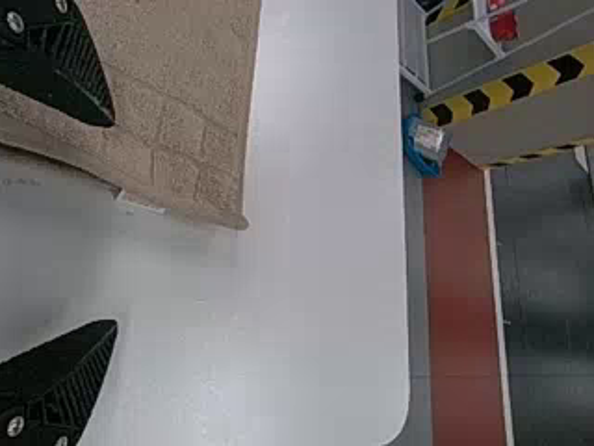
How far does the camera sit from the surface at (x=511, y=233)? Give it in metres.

3.048 m from the camera.

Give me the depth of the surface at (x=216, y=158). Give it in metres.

0.251 m, roughly.

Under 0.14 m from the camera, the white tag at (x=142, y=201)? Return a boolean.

false

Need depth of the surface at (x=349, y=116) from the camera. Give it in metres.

0.379 m from the camera.

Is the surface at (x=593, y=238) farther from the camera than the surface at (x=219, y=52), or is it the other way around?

My answer is the surface at (x=593, y=238).

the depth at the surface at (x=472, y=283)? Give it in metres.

It's roughly 2.438 m from the lens.

